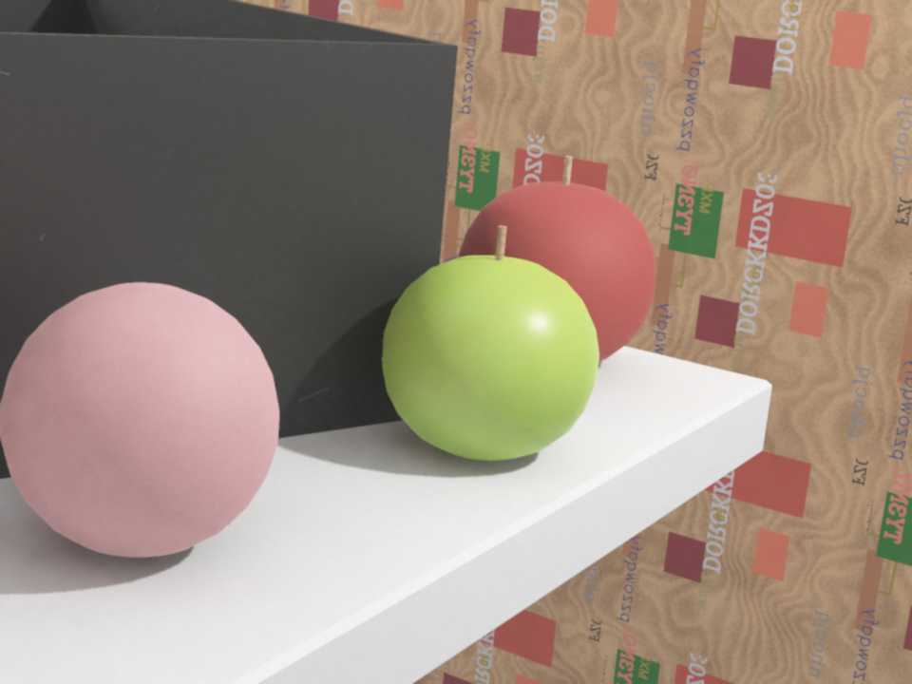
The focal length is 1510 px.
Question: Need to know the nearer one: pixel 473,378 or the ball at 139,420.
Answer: The ball at 139,420.

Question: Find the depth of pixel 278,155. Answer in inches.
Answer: 17.2 inches.

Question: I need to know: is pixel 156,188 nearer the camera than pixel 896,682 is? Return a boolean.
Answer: True

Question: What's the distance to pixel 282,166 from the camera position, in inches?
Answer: 17.3 inches.

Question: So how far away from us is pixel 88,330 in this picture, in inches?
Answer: 13.6 inches.

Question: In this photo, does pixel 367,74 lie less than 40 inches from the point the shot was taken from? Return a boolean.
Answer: True

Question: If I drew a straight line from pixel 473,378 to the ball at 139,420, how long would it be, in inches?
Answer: 4.7 inches.

